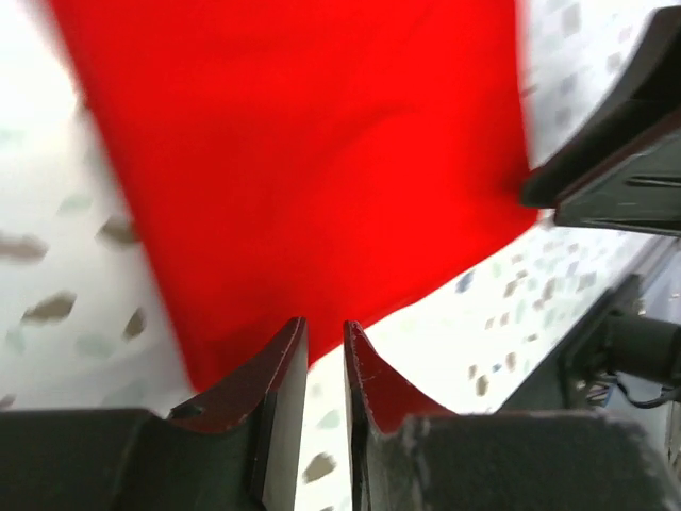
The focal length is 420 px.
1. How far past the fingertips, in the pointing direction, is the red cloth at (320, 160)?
0.063 metres
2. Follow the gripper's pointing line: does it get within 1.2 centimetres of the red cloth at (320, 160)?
No
